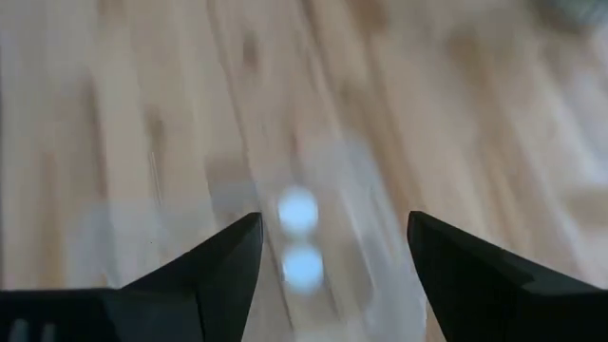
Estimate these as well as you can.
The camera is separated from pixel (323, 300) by 10 inches.
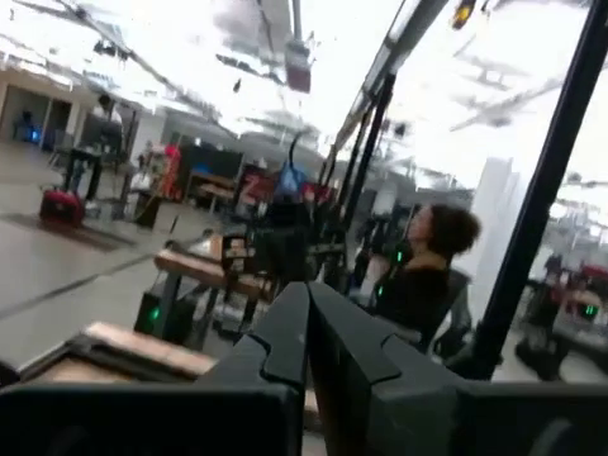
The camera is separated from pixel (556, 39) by 126 inches.
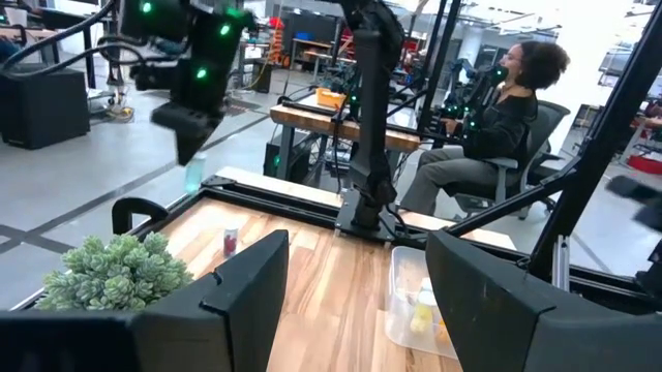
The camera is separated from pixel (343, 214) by 29 inches.
